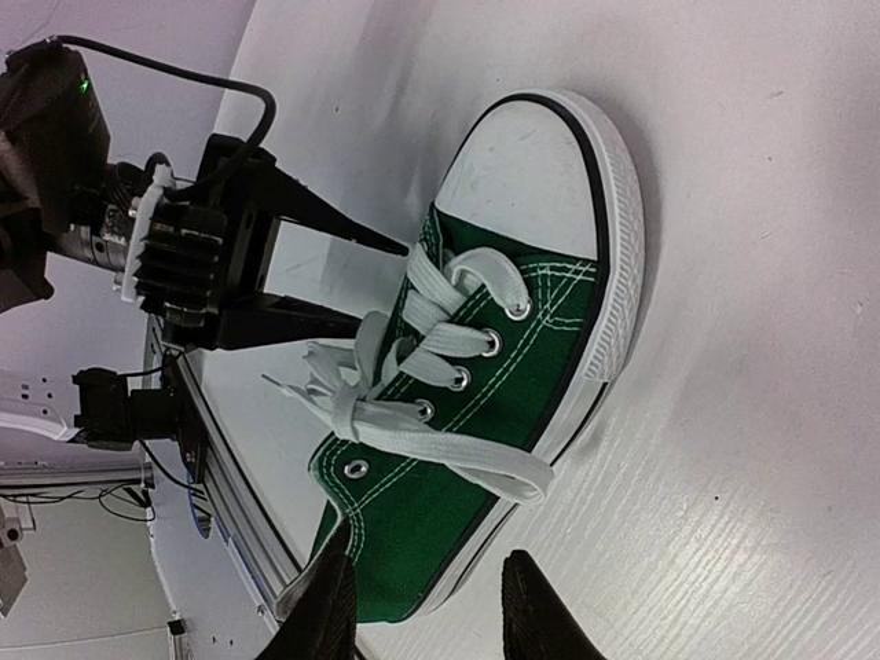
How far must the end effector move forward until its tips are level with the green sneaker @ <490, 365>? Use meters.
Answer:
The green sneaker @ <490, 365> is 0.076 m ahead.
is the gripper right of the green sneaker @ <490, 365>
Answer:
No
